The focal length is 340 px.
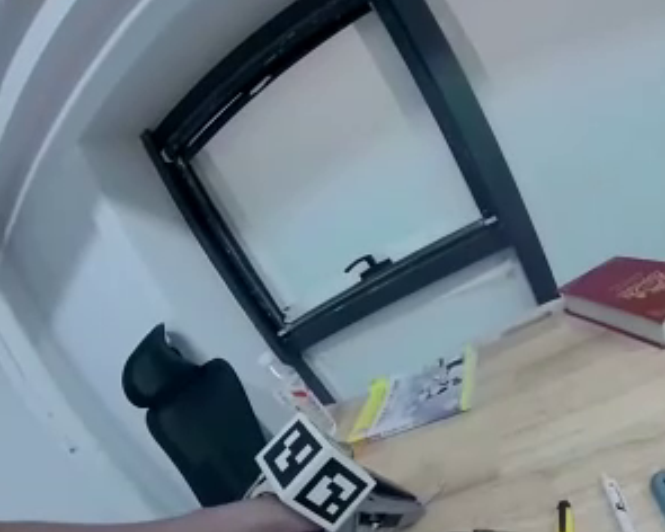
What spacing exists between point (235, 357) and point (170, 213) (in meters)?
0.53

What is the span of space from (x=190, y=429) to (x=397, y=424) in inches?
30.41

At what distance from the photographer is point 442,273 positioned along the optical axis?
1.04m

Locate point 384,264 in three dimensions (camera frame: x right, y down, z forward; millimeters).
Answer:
(165, -6, 1137)

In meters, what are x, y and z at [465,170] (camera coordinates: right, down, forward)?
(0.363, -0.293, 0.959)

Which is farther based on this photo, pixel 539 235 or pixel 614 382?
pixel 539 235

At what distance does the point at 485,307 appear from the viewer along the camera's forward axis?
1.04m

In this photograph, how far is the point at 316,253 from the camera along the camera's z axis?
1234 mm

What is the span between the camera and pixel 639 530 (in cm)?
14.3

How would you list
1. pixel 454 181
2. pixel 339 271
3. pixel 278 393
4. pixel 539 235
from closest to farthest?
pixel 278 393 → pixel 539 235 → pixel 454 181 → pixel 339 271

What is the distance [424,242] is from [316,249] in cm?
37.0

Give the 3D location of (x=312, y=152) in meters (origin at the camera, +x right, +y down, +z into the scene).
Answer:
(-0.073, -0.359, 1.155)

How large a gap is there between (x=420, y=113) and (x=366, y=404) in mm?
833

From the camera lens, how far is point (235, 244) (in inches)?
51.45

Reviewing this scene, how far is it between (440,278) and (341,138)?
0.53 meters

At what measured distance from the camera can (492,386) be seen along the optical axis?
0.50 meters

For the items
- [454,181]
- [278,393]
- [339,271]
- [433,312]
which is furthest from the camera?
[339,271]

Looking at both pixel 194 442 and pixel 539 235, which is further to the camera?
pixel 194 442

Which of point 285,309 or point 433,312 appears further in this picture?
point 285,309

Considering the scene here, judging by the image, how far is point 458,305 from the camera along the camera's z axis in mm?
1075

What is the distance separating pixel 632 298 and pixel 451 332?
74.6cm

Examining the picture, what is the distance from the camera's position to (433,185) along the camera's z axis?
40.80 inches

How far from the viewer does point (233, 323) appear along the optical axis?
3.953 ft
